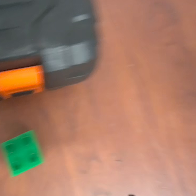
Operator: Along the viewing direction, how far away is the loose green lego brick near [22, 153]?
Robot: 6.3in
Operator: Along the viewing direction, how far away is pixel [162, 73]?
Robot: 9.3in
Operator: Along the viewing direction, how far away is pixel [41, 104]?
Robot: 7.5in
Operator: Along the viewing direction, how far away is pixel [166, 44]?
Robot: 9.7in
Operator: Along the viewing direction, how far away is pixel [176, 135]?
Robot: 9.0in
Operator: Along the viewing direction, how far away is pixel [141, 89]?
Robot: 8.9in
